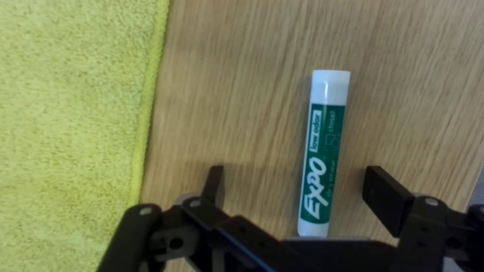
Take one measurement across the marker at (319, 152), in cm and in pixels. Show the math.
Real size ≈ 1.7 cm
Opposite edges: (304, 150), (338, 155)
Size in the image = √((338 - 304)² + (155 - 150)²) = 34 px
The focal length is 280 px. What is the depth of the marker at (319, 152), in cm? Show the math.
Depth = focal length · real size / size in the image = 280 · 1.7 / 34 = 14.0 cm
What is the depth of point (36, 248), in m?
0.161
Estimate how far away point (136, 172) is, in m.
0.154
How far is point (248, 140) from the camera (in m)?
0.158
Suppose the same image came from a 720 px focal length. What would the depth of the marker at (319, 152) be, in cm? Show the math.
Depth = focal length · real size / size in the image = 720 · 1.7 / 34 = 36.0 cm
